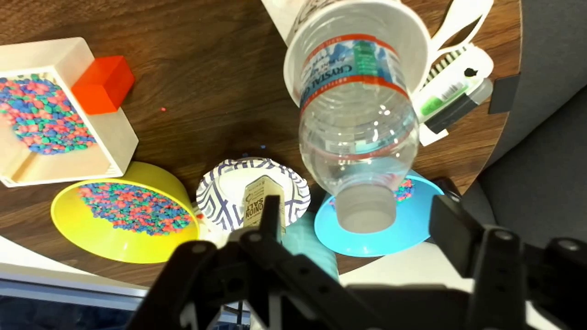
If this photo were printed on thin paper and viewed from the front, which side would the paper cup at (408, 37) be on, left or right?
Answer: right
If this image were split down the middle into two tiles, which tile would hold the paper cup, left or right?
Answer: right
